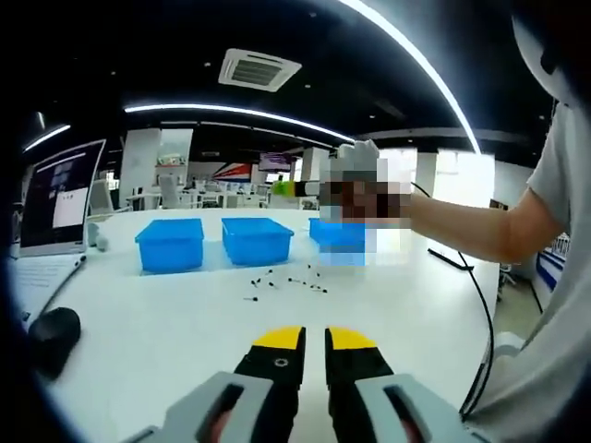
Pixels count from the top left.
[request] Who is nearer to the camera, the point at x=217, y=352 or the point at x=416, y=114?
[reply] the point at x=217, y=352
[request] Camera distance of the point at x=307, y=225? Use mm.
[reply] 758mm
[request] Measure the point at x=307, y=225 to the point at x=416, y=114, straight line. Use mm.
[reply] 3606mm
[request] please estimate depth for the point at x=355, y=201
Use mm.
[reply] 300mm
